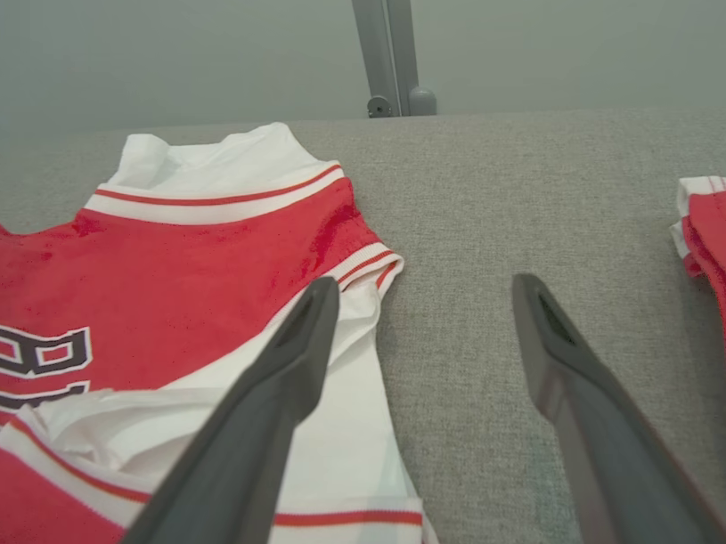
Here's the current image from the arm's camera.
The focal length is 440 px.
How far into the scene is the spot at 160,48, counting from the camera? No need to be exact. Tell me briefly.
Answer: 26 inches, roughly.
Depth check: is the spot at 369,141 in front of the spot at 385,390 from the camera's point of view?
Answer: Nope.
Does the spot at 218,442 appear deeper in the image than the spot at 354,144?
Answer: Nope.
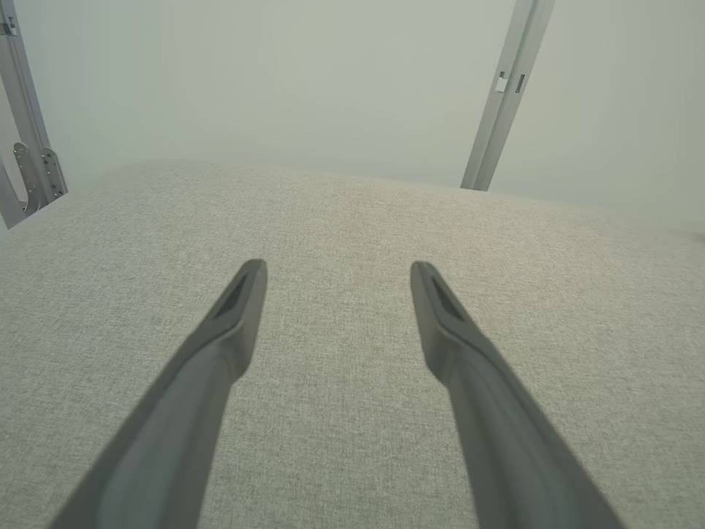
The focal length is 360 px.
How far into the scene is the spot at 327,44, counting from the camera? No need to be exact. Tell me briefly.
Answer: 27 inches, roughly.
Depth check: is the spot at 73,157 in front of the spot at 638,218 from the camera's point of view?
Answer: Nope.
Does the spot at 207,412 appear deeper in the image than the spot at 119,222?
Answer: Nope.
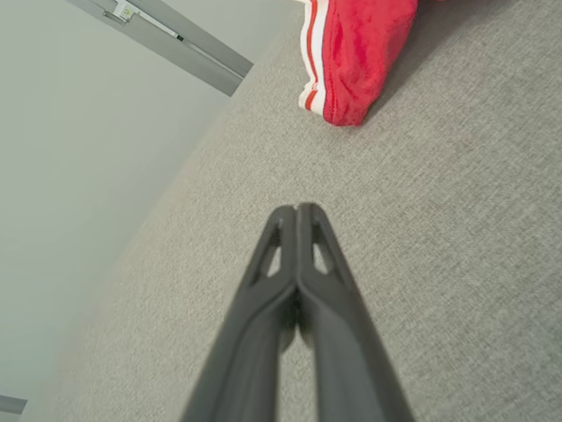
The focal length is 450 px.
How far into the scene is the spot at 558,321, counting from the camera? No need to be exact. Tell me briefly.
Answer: 6 inches, roughly.
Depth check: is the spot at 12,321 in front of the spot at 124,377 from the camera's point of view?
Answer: Nope.
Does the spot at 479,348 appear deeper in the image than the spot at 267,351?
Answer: Yep.
